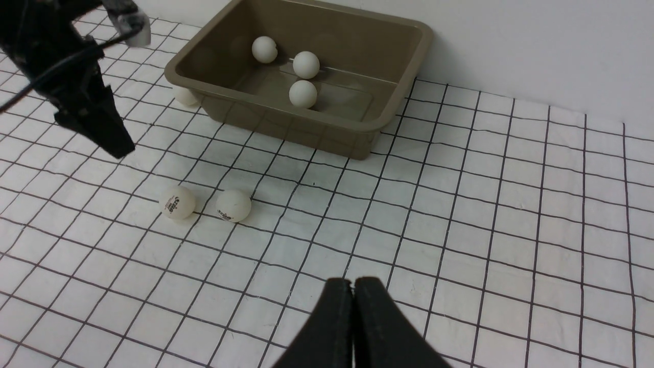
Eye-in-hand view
From this vantage point, how far off is the table tennis ball at (232, 202)? [millimeters] Leave out the unit.
=> 527
Check whether the table tennis ball at (232, 202) measures more than 90 mm from side to side. Yes or no?
=> No.
